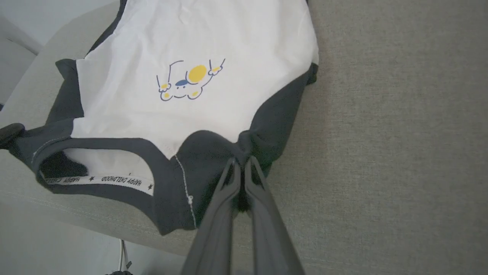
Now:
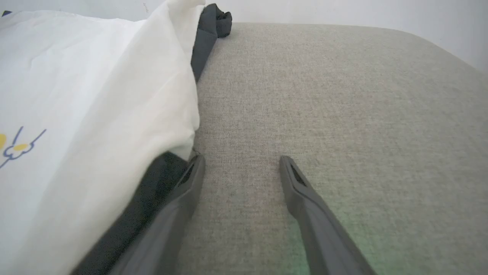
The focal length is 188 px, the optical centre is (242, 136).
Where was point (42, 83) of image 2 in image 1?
[202, 33]
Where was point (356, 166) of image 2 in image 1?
[423, 64]
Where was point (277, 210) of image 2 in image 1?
[368, 89]
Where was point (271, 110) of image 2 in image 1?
[363, 31]
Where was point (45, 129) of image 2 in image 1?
[224, 58]
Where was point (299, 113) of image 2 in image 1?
[384, 31]
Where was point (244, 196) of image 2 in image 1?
[349, 83]
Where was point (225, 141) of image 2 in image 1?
[333, 55]
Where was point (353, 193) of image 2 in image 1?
[418, 79]
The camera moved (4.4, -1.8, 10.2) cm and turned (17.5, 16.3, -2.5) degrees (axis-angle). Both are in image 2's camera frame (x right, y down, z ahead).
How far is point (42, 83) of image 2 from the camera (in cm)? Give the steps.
Same point in image 1: (202, 33)
Lens distortion: too large to triangulate
Depth ≈ 14.6 cm
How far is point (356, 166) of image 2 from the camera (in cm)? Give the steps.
Same point in image 1: (423, 64)
Lens distortion: too large to triangulate
Depth ≈ 10.6 cm
